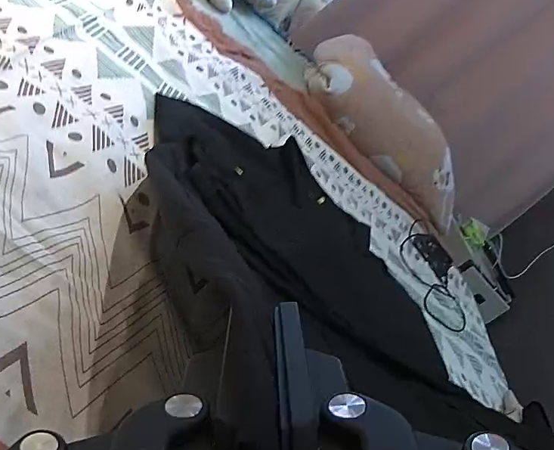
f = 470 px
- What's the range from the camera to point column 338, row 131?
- 119 cm.
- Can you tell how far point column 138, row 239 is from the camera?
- 37 cm.
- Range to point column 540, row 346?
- 169 cm.
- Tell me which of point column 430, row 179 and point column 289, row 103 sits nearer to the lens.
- Point column 289, row 103.
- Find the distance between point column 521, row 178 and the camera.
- 201 cm.
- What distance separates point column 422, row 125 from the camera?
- 136 cm.
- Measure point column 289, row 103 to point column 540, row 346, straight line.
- 147 cm.
